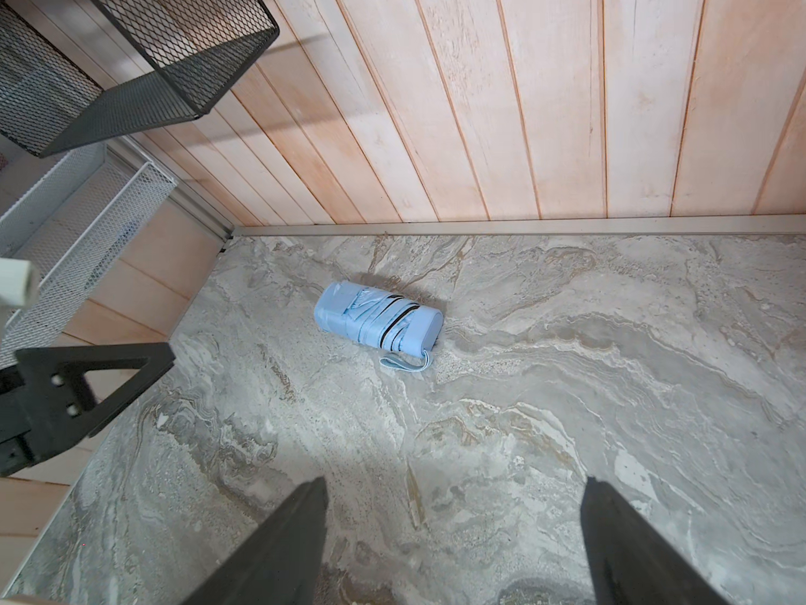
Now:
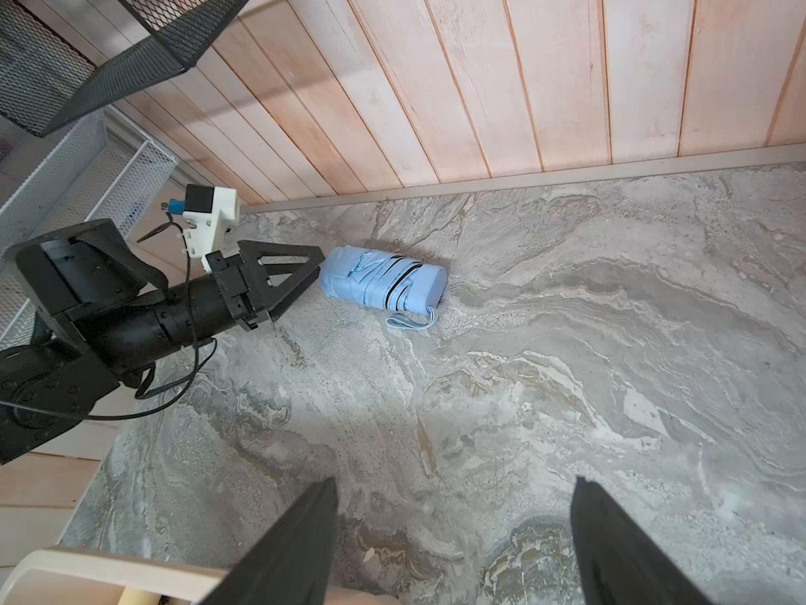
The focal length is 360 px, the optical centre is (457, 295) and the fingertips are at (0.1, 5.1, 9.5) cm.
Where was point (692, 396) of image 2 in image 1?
[681, 462]
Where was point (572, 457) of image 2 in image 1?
[562, 517]
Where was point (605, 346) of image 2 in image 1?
[597, 403]
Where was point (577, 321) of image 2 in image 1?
[571, 375]
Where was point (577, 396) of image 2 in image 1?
[569, 453]
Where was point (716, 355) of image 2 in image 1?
[705, 421]
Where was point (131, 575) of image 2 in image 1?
out of view
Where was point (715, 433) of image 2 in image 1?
[704, 502]
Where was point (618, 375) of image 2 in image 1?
[609, 435]
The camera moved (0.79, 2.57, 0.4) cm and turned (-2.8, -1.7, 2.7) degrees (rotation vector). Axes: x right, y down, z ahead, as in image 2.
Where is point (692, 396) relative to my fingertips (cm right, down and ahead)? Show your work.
Same point in image 1: (681, 462)
Lens distortion: small, but non-square pixels can throw off triangulation
Estimated depth ≈ 26.8 cm
Right of the camera ≈ 17.6 cm
Down from the camera ≈ 7.0 cm
Offset = (right, down, depth) - fingertips = (17.6, 7.0, 26.8) - (0.1, 5.1, 9.5) = (17.5, 1.9, 17.3) cm
Is that point where the fingertips would close? no
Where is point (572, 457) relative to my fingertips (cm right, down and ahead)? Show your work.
Same point in image 1: (562, 517)
Lens distortion: small, but non-square pixels can throw off triangulation
Estimated depth ≈ 28.3 cm
Right of the camera ≈ 9.1 cm
Down from the camera ≈ 11.9 cm
Offset = (right, down, depth) - fingertips = (9.1, 11.9, 28.3) - (0.1, 5.1, 9.5) = (9.0, 6.8, 18.8) cm
Is that point where the fingertips would close? no
